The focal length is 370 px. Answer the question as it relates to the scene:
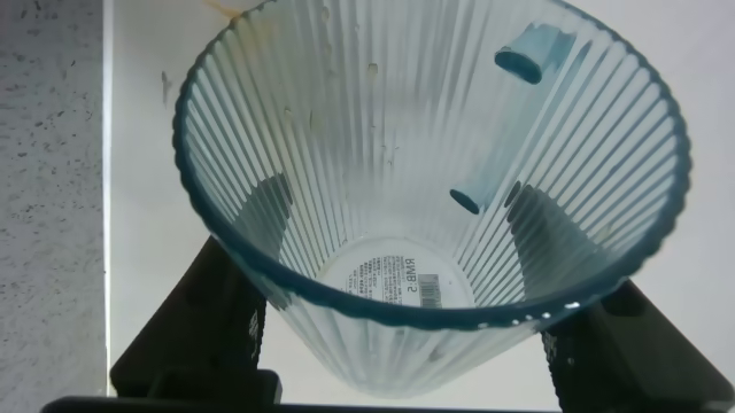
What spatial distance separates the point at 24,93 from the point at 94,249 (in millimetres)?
157

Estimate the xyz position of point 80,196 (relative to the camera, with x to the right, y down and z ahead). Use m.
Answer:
(-0.200, -0.010, 0.259)

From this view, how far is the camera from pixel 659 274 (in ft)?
0.930

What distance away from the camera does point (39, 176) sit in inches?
8.72

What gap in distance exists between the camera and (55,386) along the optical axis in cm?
36.5

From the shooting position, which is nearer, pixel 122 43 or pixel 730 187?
pixel 122 43

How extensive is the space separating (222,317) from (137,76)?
20.4 centimetres

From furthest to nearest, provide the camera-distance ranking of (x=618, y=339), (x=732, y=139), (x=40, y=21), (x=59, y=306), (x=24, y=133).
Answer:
(x=59, y=306) → (x=732, y=139) → (x=24, y=133) → (x=40, y=21) → (x=618, y=339)

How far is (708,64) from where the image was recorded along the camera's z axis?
0.687 feet

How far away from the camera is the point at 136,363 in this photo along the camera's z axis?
0.066 metres

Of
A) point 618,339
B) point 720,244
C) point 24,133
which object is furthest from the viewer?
point 720,244

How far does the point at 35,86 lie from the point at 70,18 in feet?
0.129

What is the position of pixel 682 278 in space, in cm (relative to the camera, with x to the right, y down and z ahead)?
(24.4, 5.2, 28.3)

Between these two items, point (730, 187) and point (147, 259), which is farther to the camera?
point (147, 259)

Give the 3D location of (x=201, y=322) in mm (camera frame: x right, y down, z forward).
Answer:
(-32, 22, 74)

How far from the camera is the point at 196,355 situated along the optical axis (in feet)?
0.222

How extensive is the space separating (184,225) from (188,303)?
0.733 feet

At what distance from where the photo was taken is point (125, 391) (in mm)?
62

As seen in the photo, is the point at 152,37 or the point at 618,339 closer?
the point at 618,339

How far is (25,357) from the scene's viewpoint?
0.301m

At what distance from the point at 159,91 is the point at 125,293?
0.224 metres

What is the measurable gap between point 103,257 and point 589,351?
0.369 meters

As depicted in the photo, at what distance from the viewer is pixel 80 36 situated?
0.198 meters
